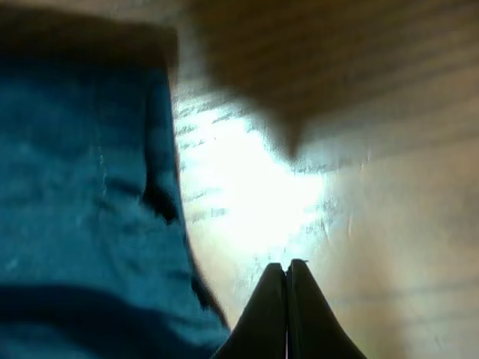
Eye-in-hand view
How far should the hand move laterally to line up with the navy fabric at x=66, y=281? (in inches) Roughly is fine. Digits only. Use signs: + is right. -3
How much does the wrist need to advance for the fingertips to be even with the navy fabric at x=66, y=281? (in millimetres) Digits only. 36
